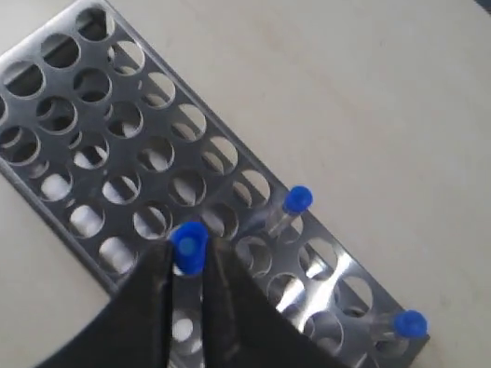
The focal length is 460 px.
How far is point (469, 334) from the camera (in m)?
0.343
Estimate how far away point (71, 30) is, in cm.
26.6
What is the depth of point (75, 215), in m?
0.247
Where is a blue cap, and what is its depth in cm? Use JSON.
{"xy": [409, 322], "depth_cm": 21.6}
